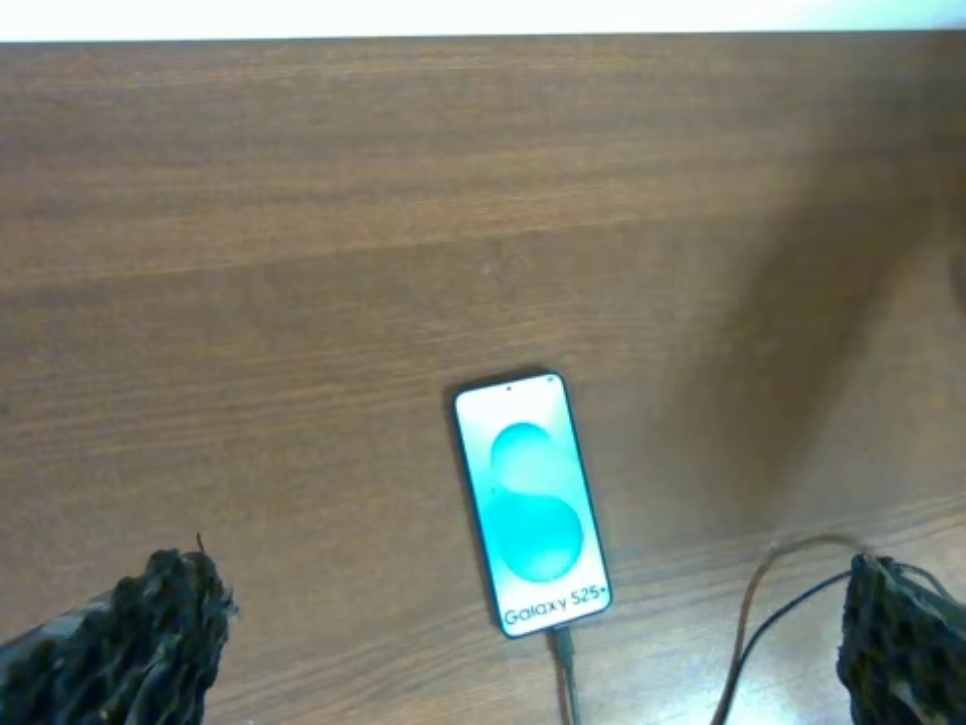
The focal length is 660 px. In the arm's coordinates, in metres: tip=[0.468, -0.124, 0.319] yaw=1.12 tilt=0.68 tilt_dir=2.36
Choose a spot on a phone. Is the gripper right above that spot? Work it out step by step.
Phone: at (542, 552)
Spot straight below the gripper: (408, 508)
Gap right in the image ~ 0.084 m
Gap up in the image ~ -0.027 m
Image right, in the arm's axes = (cos(yaw), sin(yaw)) = (cos(1.12), sin(1.12)) = (0.436, 0.900)
Image up, in the arm's axes = (-sin(yaw), cos(yaw)) = (-0.900, 0.436)
Move = gap right * image right + gap up * image up = 0.084 * (0.436, 0.900) + (-0.027) * (-0.900, 0.436) = (0.061, 0.064) m
New position = tip + move = (0.468, -0.124) + (0.061, 0.064) = (0.529, -0.060) m
Length of the move = sqrt(0.061**2 + 0.064**2) = 0.088 m
Lined up (within 0.02 m)? 0.088 >= 0.02, so no
